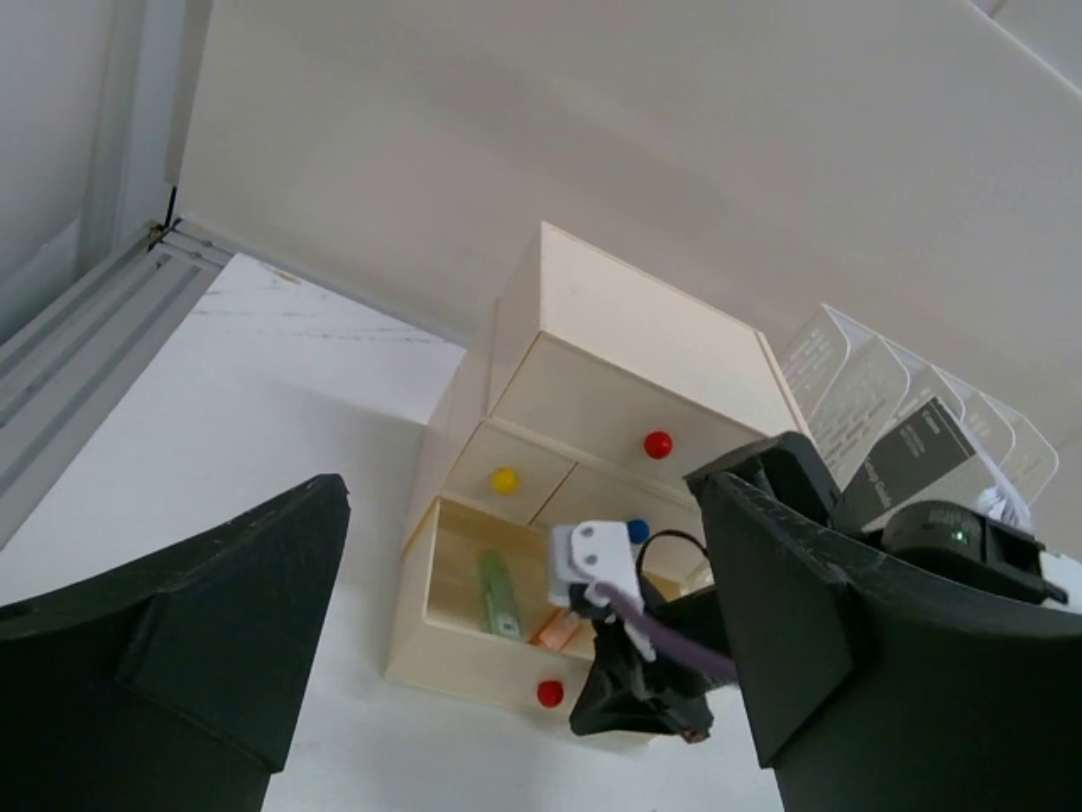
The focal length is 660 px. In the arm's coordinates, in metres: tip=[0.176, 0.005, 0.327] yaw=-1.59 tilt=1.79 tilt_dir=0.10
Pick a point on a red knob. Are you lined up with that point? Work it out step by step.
Red knob: pixel (660, 444)
Where the gripper would land, going straight down: below the picture
Error right in the picture ≈ 0.158 m
Error up in the picture ≈ 0.234 m
Picture right, in the arm's axes = (cos(yaw), sin(yaw)) = (cos(-1.59), sin(-1.59)) = (-0.019, -1.000)
Picture up, in the arm's axes = (-sin(yaw), cos(yaw)) = (1.000, -0.019)
Move = error right * picture right + error up * picture up = 0.158 * (-0.019, -1.000) + 0.234 * (1.000, -0.019) = (0.231, -0.162) m
Target = tip + move = (0.176, 0.005) + (0.231, -0.162) = (0.407, -0.157) m
Length of the move = sqrt(0.231^2 + (-0.162)^2) = 0.282 m
Lined up (within 0.02 m)? 0.282 >= 0.02, so no
